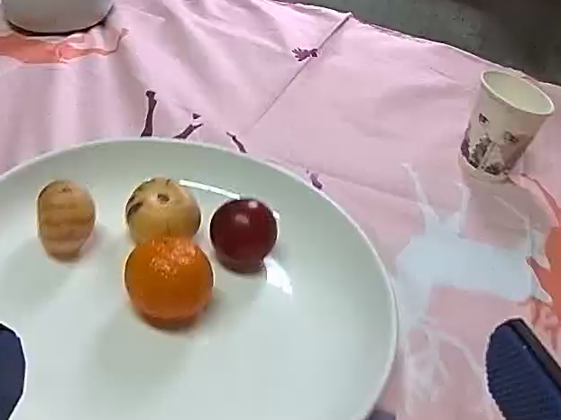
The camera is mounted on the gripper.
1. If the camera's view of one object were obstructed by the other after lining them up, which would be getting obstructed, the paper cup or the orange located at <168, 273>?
The paper cup.
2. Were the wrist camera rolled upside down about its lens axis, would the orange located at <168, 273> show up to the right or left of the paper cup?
Right.
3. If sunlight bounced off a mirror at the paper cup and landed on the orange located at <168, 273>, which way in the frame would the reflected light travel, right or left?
Left.
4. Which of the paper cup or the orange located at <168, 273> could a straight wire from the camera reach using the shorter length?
The orange.
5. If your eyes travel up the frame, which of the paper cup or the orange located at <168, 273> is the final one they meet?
The paper cup.
